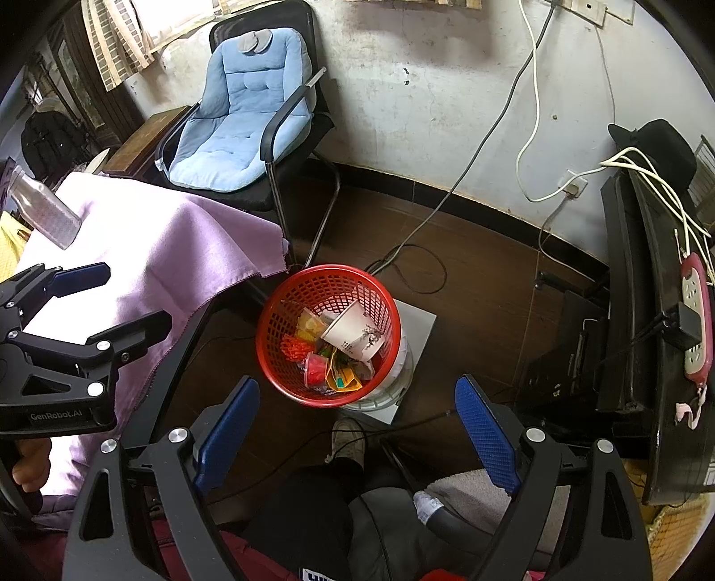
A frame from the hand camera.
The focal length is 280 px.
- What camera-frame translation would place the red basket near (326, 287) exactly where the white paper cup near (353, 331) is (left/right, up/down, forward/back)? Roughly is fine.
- right by 0.05 m; down by 0.07 m; back by 0.02 m
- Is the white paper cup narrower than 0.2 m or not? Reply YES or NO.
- YES
